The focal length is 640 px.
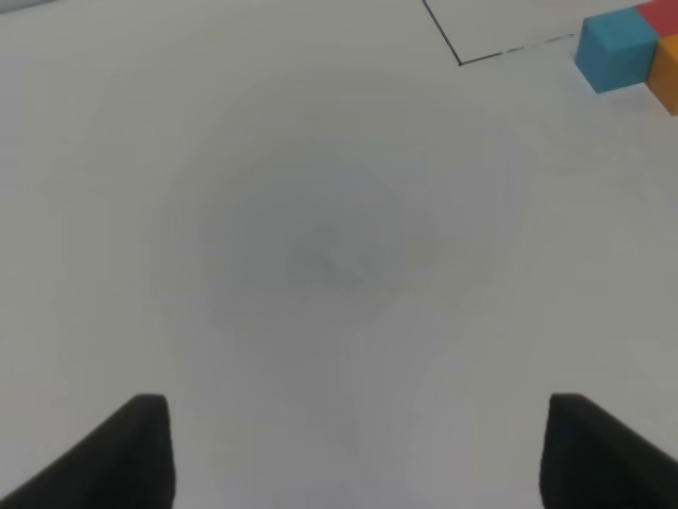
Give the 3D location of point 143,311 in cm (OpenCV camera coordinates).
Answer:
(-11.5, 3.0, 36.8)

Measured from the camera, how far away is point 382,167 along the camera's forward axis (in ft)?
1.383

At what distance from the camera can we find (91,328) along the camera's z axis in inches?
14.28

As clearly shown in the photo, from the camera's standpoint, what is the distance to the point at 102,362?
0.349 meters

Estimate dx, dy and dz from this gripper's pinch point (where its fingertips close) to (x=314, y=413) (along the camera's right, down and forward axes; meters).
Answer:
(-0.019, 0.047, 0.199)

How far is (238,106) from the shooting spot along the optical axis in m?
0.467

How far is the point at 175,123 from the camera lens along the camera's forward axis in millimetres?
461

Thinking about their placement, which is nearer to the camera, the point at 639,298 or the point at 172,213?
the point at 639,298

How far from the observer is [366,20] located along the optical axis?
1.691 feet

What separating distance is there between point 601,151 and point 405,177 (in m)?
0.126

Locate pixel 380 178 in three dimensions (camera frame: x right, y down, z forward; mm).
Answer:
(23, -52, 415)

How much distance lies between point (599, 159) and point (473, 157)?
0.078 metres

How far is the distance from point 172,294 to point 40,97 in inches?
8.80

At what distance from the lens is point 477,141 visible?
0.428 meters

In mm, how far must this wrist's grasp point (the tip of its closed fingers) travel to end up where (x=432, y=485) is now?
192

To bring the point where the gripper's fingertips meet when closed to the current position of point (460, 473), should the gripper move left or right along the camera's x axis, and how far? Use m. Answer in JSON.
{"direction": "right", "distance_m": 0.050}

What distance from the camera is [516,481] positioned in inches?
3.85

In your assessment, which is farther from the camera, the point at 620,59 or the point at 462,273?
the point at 620,59

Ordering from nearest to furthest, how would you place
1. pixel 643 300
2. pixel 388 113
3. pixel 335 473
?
pixel 335 473 → pixel 643 300 → pixel 388 113

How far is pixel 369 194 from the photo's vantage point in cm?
40.8

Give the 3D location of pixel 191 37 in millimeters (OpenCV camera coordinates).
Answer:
(-123, -176, 517)

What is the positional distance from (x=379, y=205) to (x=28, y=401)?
0.225 m

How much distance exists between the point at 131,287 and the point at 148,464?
0.291 metres

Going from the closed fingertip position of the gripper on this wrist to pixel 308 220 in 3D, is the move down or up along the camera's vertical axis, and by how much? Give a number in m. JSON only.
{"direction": "up", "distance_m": 0.054}

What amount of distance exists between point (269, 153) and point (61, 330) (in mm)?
172

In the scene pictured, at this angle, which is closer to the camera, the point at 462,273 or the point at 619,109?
the point at 462,273

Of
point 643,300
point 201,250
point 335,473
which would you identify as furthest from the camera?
point 201,250
